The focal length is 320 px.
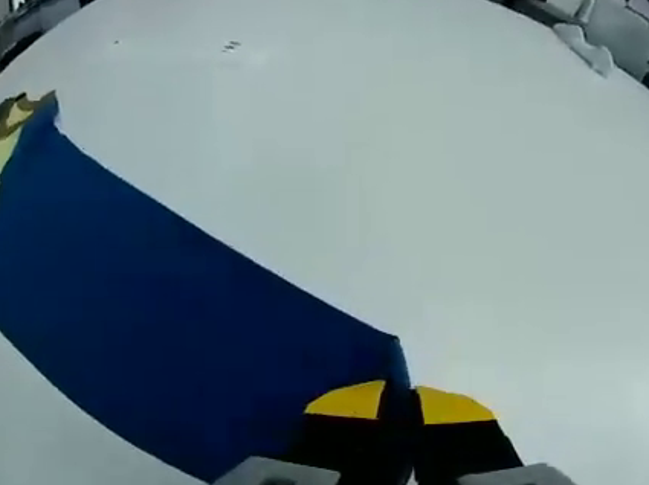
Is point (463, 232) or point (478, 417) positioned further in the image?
point (463, 232)

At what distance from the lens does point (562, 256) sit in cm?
15.6

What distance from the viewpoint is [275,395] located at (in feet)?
0.38

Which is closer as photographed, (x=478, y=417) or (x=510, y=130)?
(x=478, y=417)

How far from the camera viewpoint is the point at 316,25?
306 millimetres

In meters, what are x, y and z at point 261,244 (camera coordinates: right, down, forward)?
(-0.030, 0.001, 0.154)

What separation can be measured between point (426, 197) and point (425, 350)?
8.7 centimetres

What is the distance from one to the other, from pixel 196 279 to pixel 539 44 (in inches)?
24.11

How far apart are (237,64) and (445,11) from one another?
37.4 cm

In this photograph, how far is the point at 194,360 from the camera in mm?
120

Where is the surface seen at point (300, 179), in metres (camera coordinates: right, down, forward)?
(-0.014, -0.035, 0.177)

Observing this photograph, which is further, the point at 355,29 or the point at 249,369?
the point at 355,29

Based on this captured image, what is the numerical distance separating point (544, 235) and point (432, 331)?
101 millimetres

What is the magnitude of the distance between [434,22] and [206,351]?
0.46 m

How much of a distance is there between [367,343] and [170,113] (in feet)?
0.68

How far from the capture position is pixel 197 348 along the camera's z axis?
0.404 feet

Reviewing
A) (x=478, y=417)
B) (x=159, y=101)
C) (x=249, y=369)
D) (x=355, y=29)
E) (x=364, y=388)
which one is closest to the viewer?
(x=478, y=417)

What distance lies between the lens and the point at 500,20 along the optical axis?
16.91 inches

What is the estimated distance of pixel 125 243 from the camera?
0.15 m

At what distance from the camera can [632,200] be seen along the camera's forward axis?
192 mm

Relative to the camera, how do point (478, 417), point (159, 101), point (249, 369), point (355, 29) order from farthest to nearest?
point (355, 29) → point (159, 101) → point (249, 369) → point (478, 417)

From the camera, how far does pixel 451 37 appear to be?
0.33 m

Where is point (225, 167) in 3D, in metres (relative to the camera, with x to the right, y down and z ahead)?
(-0.060, -0.043, 0.180)
